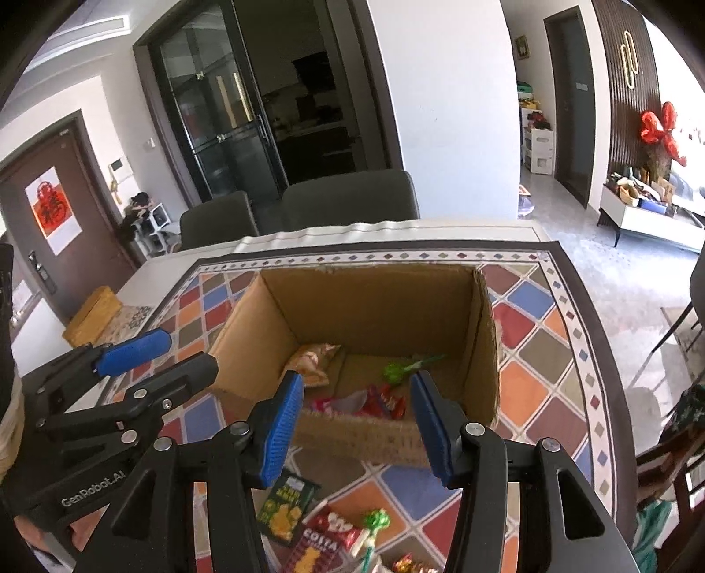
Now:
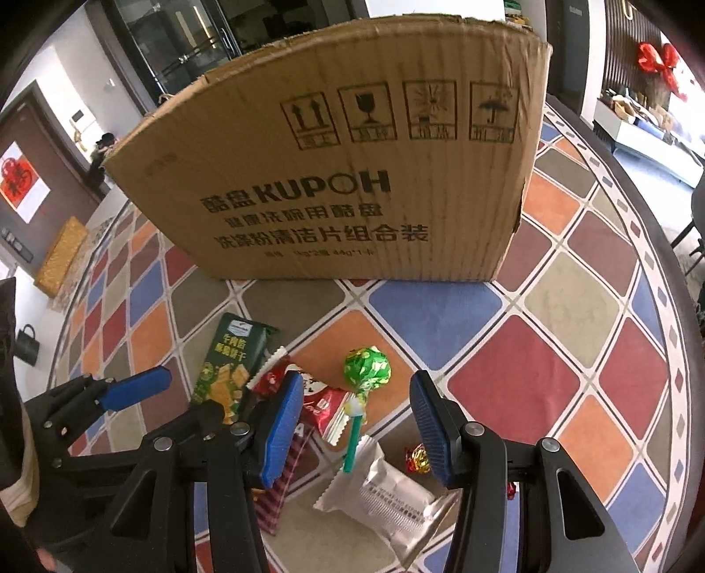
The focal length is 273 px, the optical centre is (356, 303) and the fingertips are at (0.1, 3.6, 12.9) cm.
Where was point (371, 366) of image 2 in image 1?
[379, 520]
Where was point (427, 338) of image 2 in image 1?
[414, 503]
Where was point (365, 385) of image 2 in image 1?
[375, 530]
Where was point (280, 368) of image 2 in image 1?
[324, 512]
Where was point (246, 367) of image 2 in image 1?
[301, 508]
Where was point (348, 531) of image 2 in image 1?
out of view
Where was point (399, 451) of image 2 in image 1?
[391, 560]
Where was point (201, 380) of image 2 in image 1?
[265, 509]
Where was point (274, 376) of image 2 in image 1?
[321, 518]
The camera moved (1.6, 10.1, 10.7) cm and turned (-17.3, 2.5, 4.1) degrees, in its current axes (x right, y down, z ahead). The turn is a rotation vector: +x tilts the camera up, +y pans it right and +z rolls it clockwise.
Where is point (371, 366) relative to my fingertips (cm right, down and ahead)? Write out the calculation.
Match in image 1: (379, 520)
Lens distortion: too large to triangulate
Depth by eye ≈ 13.8 cm
Right of the camera = (x − centre x) × depth ÷ focal length = (371 − 356) × 13.8 ÷ 273 = 0.8 cm
Down from the camera = (y − centre y) × depth ÷ focal length = (366 − 303) × 13.8 ÷ 273 = 3.2 cm
Offset = (right, down, depth) − fingertips = (0.8, 3.2, 13.8) − (0.1, 3.6, 12.9) = (0.7, -0.4, 0.9) cm
Between the fingers? maybe
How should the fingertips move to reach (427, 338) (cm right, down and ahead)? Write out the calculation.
Match in image 1: (414, 503)
Lens distortion: too large to triangulate
Depth by eye ≈ 16.0 cm
Right of the camera = (x − centre x) × depth ÷ focal length = (427 − 356) × 16.0 ÷ 273 = 4.2 cm
Down from the camera = (y − centre y) × depth ÷ focal length = (338 − 303) × 16.0 ÷ 273 = 2.1 cm
Offset = (right, down, depth) − fingertips = (4.2, 2.1, 16.0) − (0.1, 3.6, 12.9) = (4.1, -1.5, 3.1) cm
Between the fingers? no
